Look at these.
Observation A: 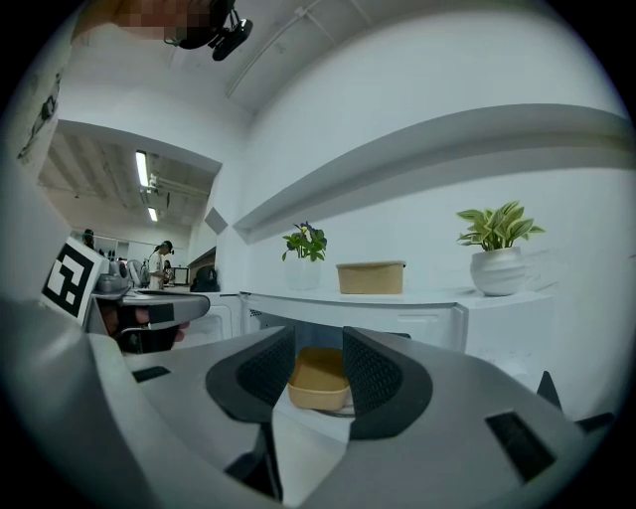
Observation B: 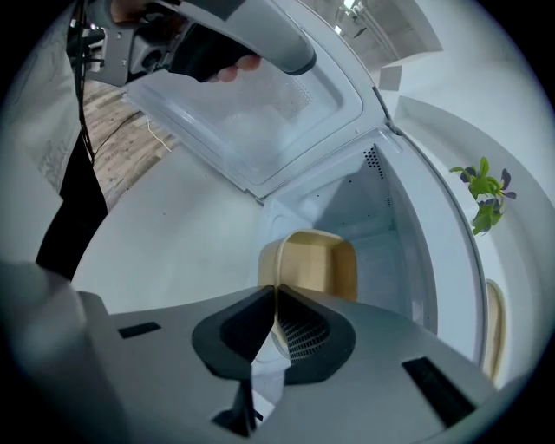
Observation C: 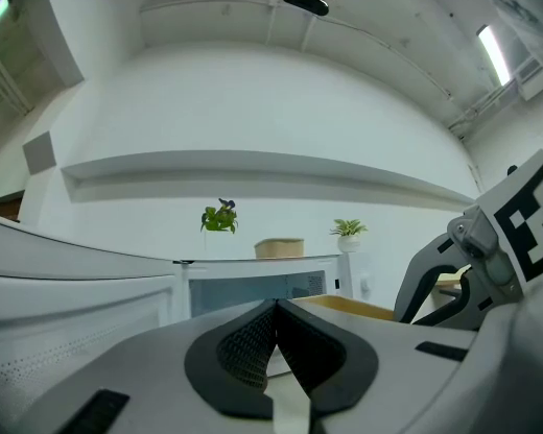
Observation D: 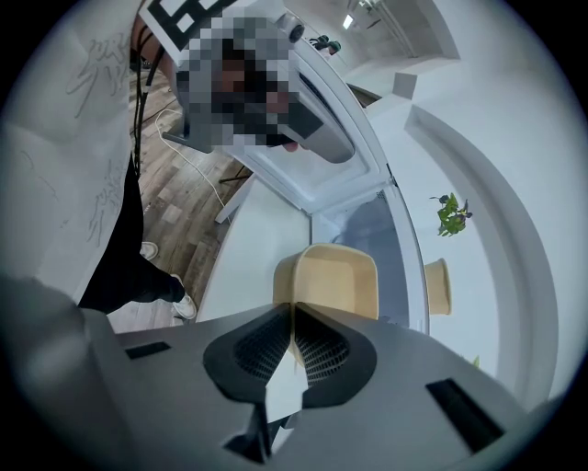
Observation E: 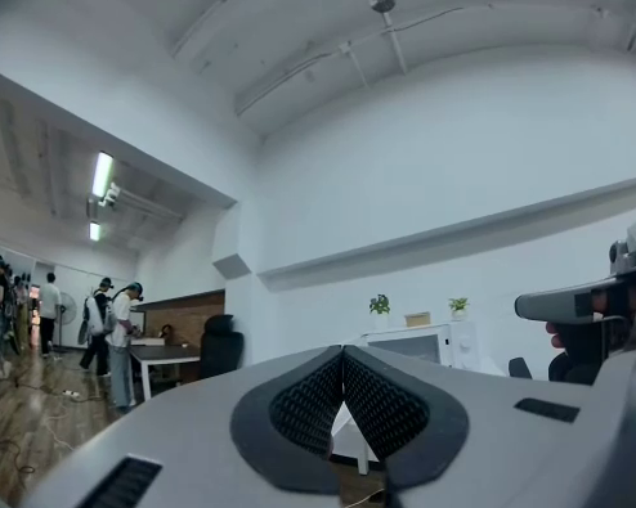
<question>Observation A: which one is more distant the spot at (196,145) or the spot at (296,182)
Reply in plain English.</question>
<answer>Comparing the spot at (296,182) and the spot at (196,145), the more distant object is the spot at (196,145).</answer>
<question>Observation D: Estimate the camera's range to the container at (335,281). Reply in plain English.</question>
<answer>The container at (335,281) is at a depth of 152 millimeters.</answer>
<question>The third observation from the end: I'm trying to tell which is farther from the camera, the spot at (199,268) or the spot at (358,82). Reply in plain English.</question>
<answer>For the spot at (199,268) versus the spot at (358,82), the deeper object is the spot at (358,82).</answer>
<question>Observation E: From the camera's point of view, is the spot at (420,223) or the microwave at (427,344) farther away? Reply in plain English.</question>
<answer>Depth comparison of the microwave at (427,344) and the spot at (420,223): the farther is the spot at (420,223).</answer>
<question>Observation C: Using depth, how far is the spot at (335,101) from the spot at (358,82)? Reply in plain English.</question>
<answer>The direct distance between the spot at (335,101) and the spot at (358,82) works out to 646 millimeters.</answer>
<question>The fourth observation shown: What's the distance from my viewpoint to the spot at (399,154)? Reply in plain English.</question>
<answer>The spot at (399,154) appears at a camera distance of 716 millimeters.</answer>
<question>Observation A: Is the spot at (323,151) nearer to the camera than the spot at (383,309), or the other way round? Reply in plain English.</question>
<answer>Of the spot at (323,151) and the spot at (383,309), the one nearer the lens is the spot at (383,309).</answer>
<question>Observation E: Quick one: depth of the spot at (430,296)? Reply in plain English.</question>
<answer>Measured from the camera, the spot at (430,296) is 999 millimeters away.</answer>
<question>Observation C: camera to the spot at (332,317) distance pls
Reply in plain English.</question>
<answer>Measured from the camera, the spot at (332,317) is 75 millimeters away.</answer>
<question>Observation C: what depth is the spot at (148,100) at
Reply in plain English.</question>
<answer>The spot at (148,100) has a depth from the camera of 680 millimeters.</answer>
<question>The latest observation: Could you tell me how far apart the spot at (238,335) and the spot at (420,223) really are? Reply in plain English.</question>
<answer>The actual distance between the spot at (238,335) and the spot at (420,223) is close to 1527 millimeters.</answer>
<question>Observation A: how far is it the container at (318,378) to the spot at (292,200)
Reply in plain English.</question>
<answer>The distance separating the container at (318,378) and the spot at (292,200) is roughly 823 millimeters.</answer>
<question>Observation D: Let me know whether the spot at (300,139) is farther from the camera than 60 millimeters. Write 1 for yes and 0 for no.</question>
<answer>1</answer>
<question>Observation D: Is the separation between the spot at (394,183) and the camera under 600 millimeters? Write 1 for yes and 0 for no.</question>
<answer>1</answer>
